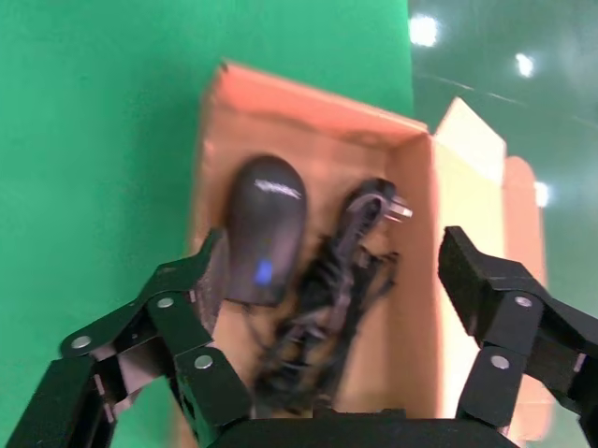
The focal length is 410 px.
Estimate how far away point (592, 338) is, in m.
0.094
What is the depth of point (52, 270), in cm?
22.4
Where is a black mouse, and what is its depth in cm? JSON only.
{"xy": [266, 224], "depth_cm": 25.1}
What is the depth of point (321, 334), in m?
0.278
